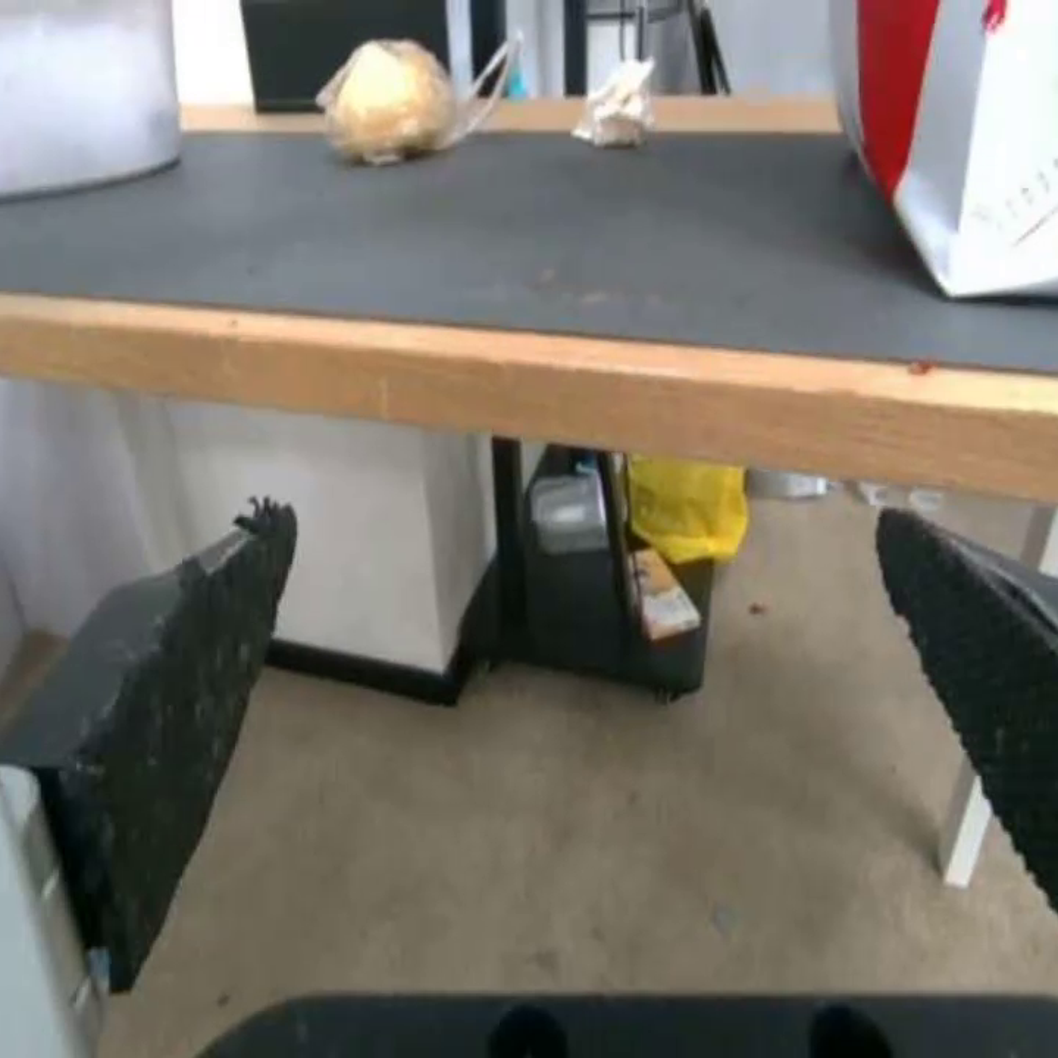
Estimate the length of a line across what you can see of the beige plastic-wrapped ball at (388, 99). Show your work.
True span ~ 9.2 cm
Edge pixels: (326, 117), (449, 82)
Apparent span = sqrt((449 - 326)**2 + (117 - 82)**2) = 128 px
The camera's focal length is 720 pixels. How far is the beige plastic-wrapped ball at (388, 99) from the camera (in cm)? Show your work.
Depth = focal length * true span / apparent span = 720 * 9.2 / 128 = 51.7 cm
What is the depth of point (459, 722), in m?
1.24
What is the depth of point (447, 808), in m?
1.12
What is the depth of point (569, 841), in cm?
106.6
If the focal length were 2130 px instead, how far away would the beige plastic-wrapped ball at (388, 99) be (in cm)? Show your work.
Depth = focal length * true span / apparent span = 2130 * 9.2 / 128 = 153.1 cm
